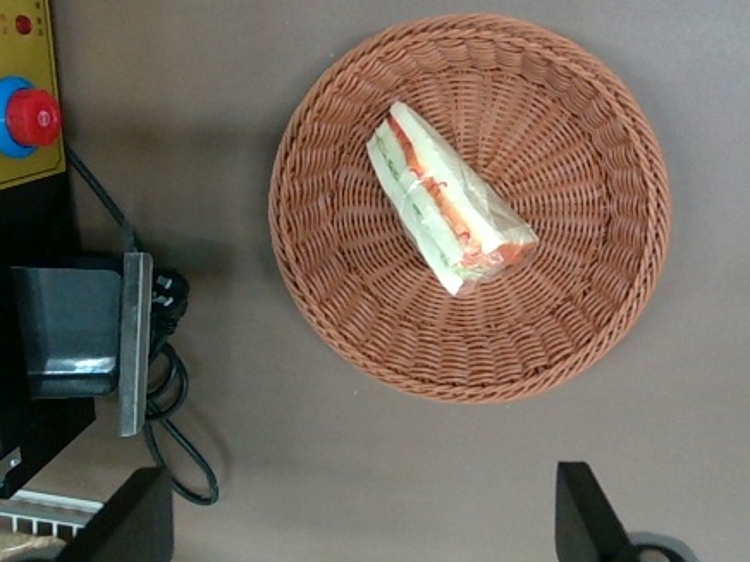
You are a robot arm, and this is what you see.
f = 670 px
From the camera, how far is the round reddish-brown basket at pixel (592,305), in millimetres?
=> about 514 millimetres
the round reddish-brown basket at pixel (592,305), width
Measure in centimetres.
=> about 29 centimetres
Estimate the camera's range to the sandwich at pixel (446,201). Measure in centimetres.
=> about 43 centimetres
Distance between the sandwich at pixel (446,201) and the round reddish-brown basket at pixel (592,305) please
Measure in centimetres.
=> about 16 centimetres
